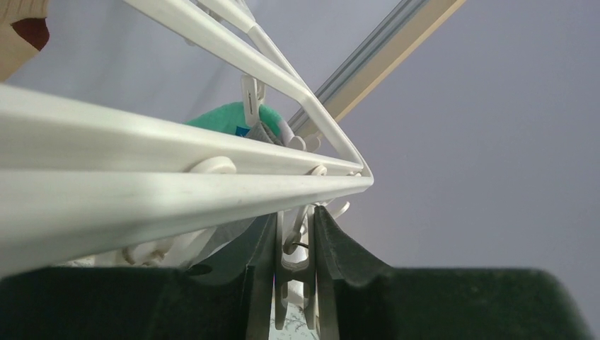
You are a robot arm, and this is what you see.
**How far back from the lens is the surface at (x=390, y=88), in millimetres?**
Approximately 681 mm.

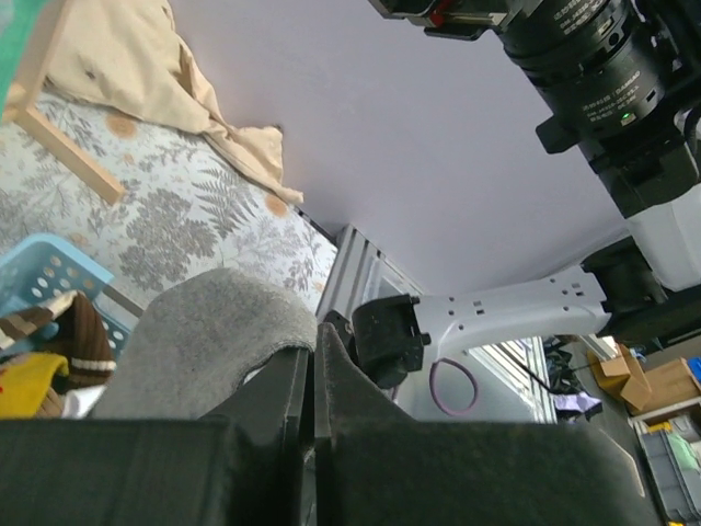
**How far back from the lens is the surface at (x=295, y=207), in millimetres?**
Approximately 772 mm.

